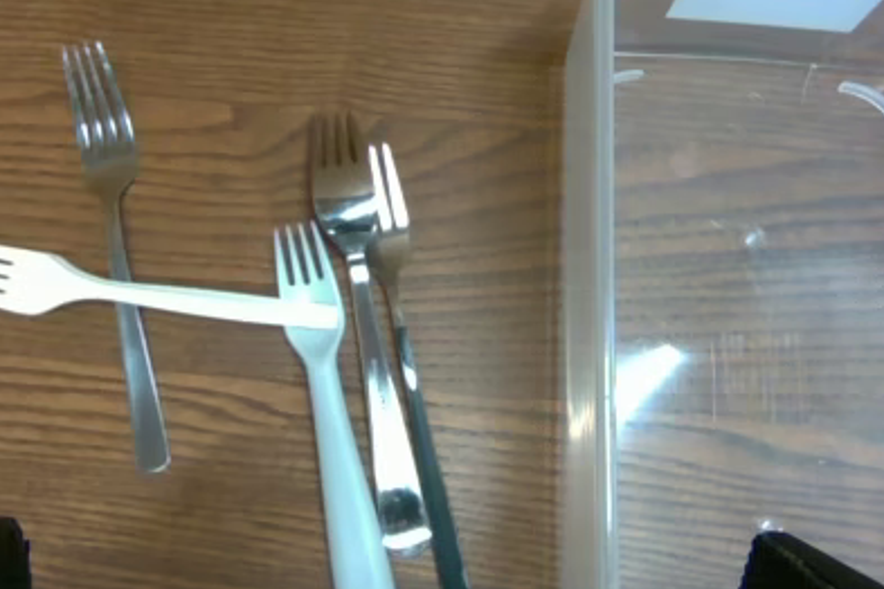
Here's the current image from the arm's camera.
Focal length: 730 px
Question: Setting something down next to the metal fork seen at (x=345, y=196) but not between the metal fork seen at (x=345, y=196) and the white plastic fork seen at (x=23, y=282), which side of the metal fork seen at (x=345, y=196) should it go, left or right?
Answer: right

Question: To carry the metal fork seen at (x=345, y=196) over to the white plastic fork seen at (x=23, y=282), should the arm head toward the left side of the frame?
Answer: yes

